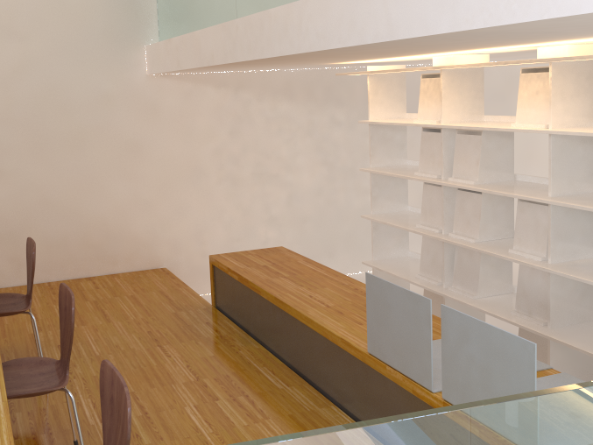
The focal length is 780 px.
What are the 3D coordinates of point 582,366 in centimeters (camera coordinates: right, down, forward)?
(144, 73, 404)

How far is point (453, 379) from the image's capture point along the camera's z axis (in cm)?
261

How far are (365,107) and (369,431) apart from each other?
18.0 feet

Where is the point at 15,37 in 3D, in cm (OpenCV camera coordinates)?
(-206, -136, 556)

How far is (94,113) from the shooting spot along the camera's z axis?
19.3 feet

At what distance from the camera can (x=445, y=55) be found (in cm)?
463

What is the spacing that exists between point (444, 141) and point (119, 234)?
2.78 m

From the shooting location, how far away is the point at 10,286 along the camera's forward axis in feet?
19.1

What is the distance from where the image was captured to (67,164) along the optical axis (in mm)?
5846

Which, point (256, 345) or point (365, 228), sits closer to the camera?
point (256, 345)

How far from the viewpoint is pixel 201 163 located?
20.6 feet

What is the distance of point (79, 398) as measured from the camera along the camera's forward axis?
365 centimetres

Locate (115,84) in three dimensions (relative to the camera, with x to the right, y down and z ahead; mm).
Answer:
(-1399, -1065, 5900)

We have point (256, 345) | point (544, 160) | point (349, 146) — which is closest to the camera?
point (256, 345)

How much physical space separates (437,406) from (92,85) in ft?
13.4

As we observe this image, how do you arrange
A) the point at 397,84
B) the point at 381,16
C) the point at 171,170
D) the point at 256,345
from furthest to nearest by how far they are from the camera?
the point at 171,170
the point at 397,84
the point at 256,345
the point at 381,16

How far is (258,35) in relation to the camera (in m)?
3.74

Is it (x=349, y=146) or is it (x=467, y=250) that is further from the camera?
(x=349, y=146)

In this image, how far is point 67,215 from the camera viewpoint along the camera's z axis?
19.4 feet

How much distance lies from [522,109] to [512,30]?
5.50ft

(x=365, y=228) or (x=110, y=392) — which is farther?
(x=365, y=228)

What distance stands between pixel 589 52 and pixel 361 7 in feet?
4.66

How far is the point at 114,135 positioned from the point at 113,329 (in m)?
1.87
